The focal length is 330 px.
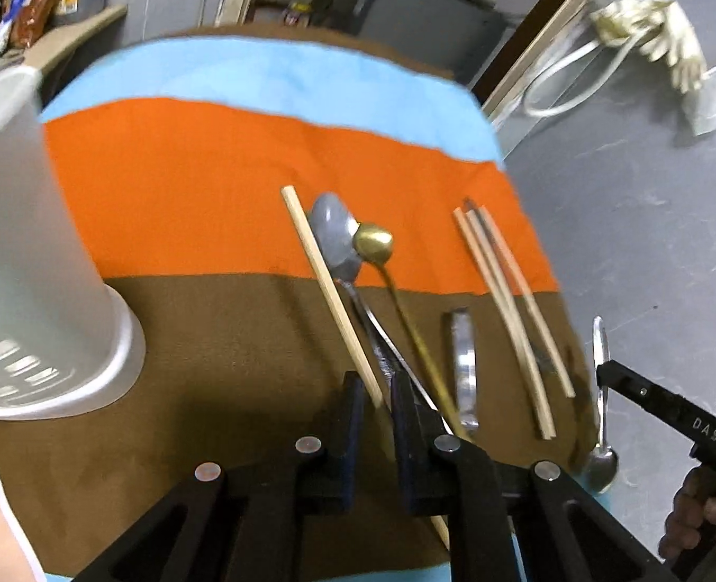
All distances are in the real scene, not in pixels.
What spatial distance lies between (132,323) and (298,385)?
0.080 meters

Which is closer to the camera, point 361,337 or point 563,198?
point 361,337

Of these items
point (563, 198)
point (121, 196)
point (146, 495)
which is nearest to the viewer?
point (146, 495)

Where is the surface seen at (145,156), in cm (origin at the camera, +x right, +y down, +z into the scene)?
(-13.6, -8.6, 16.3)

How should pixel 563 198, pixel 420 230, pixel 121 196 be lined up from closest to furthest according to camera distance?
pixel 121 196 → pixel 420 230 → pixel 563 198

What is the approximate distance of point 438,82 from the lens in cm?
34.7

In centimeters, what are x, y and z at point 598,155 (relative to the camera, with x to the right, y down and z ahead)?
(56.7, -33.2, 57.2)

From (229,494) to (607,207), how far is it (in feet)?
2.686

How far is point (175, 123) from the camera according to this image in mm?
181

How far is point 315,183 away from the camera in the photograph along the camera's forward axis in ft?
0.676

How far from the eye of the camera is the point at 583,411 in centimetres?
19.8

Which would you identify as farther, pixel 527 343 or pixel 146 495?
pixel 527 343

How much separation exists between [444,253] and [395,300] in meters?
0.062

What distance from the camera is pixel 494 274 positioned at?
0.225m

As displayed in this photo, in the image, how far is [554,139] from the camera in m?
0.690

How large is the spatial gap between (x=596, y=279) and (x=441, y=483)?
2.480ft

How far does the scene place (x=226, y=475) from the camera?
0.066 m

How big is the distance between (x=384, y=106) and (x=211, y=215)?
209mm

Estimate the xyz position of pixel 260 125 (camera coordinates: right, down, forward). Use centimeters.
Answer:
(-7.3, -12.2, 21.2)

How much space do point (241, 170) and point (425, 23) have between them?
3.323ft

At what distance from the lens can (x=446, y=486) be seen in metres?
0.065

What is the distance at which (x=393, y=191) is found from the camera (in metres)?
0.232

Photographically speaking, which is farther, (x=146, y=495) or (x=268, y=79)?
(x=268, y=79)
